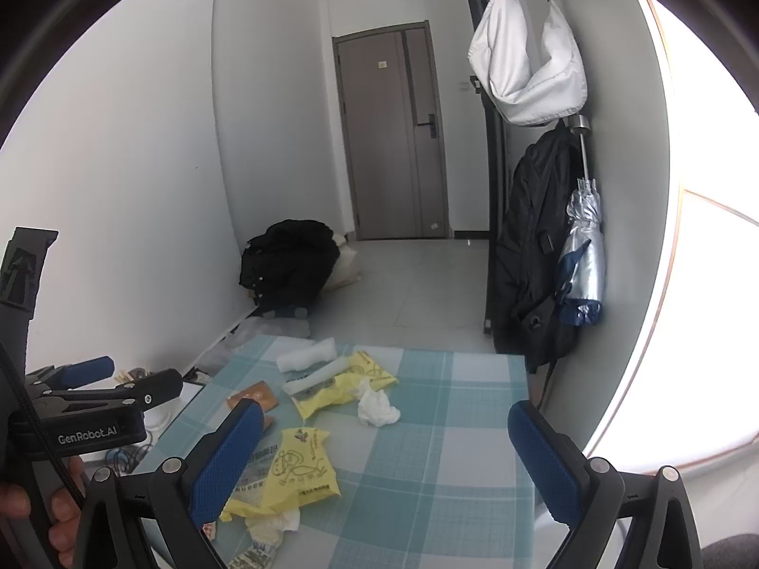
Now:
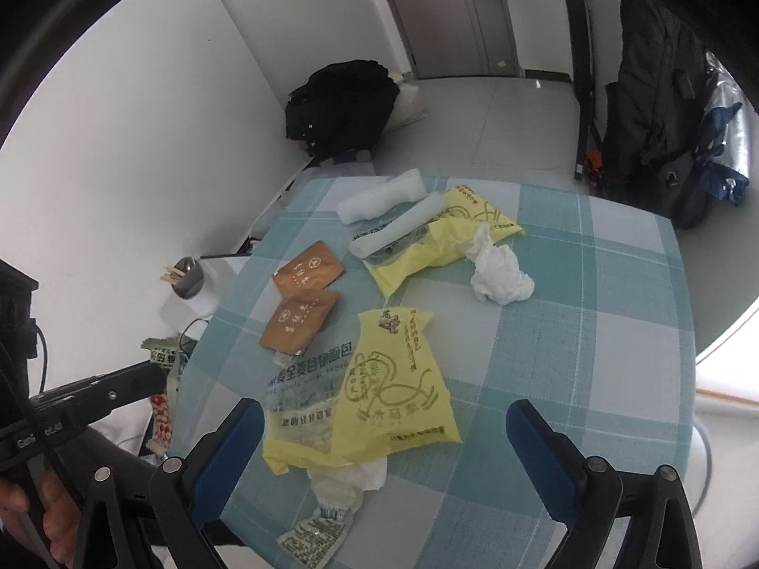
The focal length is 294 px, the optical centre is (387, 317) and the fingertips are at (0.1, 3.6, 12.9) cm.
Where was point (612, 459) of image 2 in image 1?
[457, 513]
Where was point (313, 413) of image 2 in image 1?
[250, 485]
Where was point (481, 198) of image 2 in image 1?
[373, 360]
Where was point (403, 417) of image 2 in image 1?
[305, 481]
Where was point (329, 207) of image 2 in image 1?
[270, 358]
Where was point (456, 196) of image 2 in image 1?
[357, 359]
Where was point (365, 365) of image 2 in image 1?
[285, 456]
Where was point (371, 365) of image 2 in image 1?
[288, 456]
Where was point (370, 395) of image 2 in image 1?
[287, 471]
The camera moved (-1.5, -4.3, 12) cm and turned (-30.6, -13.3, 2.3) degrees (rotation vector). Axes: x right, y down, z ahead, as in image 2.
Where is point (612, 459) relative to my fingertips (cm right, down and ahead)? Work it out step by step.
Same point in image 1: (457, 513)
Lens distortion: noticeable, but triangulation still works here
With the camera's turn undone = (457, 513) rotated by (30.6, 13.3, -2.3) degrees = (521, 336)
Disparity in y = 336 - 459 = -123 px
Pixels from centre = 336 - 317 = 19 px
Depth = (focal length × move down - pixels from centre × move ahead) / disparity = (294 × (-4.3) - 19 × 12) / (-123) = (-1264.2 - 228) / (-123) = -1492.2 / (-123) = 12.1 cm
Right of the camera ≈ 13.5 cm
Down from the camera ≈ 8.5 cm
Offset = (right, down, depth) - fingertips = (13.5, 8.5, 12.1) - (0.1, 3.6, 12.9) = (13.4, 4.9, -0.8) cm
Between the fingers? no
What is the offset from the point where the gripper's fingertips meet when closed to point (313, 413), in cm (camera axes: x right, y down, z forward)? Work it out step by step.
Same point in image 1: (250, 485)
Lens distortion: too large to triangulate
Depth ≈ 17.6 cm
Right of the camera ≈ -4.7 cm
Down from the camera ≈ 6.1 cm
Offset = (right, down, depth) - fingertips = (-4.7, 6.1, 17.6) - (0.1, 3.6, 12.9) = (-4.8, 2.5, 4.7) cm
Between the fingers? no
